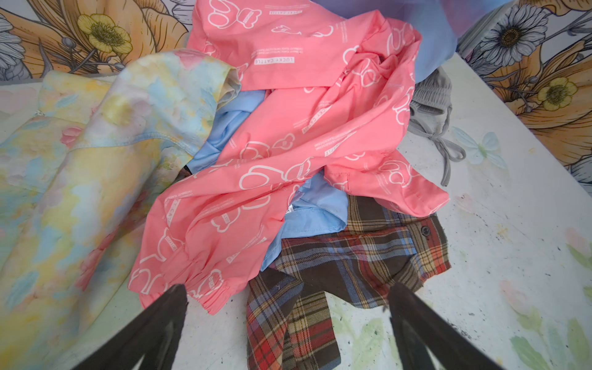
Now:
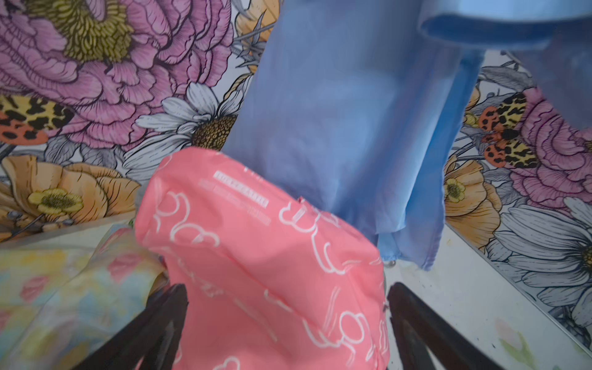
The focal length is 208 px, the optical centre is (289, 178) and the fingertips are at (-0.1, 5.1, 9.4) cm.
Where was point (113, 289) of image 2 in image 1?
[183, 78]
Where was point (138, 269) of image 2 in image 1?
[207, 60]
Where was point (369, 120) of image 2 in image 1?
out of view
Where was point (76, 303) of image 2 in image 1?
[145, 86]
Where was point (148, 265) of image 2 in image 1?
[217, 58]
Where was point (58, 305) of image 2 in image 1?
[128, 81]
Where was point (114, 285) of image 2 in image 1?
[184, 71]
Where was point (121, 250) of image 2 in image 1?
[183, 49]
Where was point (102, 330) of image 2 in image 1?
[174, 123]
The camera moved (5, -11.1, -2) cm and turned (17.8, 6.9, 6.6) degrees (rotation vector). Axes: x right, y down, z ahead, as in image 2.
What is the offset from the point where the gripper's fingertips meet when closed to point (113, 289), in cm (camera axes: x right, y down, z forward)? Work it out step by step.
Match in image 1: (183, 78)
Lens distortion: small, but non-square pixels can throw off triangulation
Depth by eye ≈ 20.0 cm
Right of the camera ≈ -16.9 cm
Down from the camera ≈ 10.0 cm
Offset = (right, down, depth) - fingertips = (-16.9, 10.0, 20.0) - (-0.1, 5.1, 9.4) = (-16.8, 4.9, 10.6) cm
Is that point where the fingertips would close? no
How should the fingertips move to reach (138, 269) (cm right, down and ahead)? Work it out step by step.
Match in image 1: (207, 60)
Lens distortion: small, but non-square pixels can throw off triangulation
Depth by eye ≈ 20.4 cm
Right of the camera ≈ -14.8 cm
Down from the camera ≈ 8.4 cm
Offset = (right, down, depth) - fingertips = (-14.8, 8.4, 20.4) - (-0.1, 5.1, 9.4) = (-14.7, 3.3, 11.0) cm
Is that point where the fingertips would close? no
